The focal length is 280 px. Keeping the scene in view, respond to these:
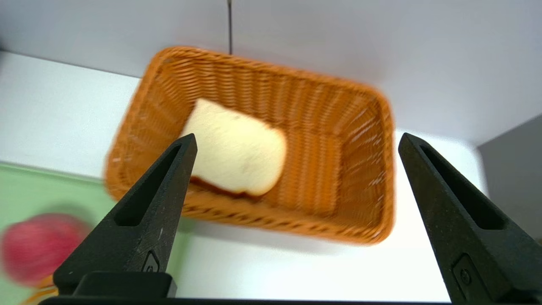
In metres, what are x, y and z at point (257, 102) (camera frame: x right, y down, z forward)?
(-0.021, -0.071, 0.378)

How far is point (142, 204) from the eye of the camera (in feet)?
0.279

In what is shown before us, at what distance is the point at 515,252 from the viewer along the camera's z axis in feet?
0.215

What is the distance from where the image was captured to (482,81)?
1.047ft

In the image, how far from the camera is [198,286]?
31.0cm

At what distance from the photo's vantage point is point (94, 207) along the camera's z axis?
32.6 cm

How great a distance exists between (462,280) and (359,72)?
0.301 metres

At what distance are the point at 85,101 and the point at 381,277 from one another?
0.462 metres

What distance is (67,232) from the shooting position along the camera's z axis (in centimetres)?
26.3

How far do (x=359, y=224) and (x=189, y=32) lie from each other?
0.961 feet

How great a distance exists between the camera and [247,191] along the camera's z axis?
0.324 metres

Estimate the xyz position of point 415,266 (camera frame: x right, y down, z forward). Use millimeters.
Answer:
(183, 143, 350)

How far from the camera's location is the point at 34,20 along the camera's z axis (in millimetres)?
337

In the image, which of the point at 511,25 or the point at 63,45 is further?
the point at 63,45

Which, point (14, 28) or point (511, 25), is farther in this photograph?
point (14, 28)

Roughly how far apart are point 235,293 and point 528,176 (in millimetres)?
441

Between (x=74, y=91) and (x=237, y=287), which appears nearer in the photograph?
(x=237, y=287)

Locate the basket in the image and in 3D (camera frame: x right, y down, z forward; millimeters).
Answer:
[338,169], at (90, 20, 379)
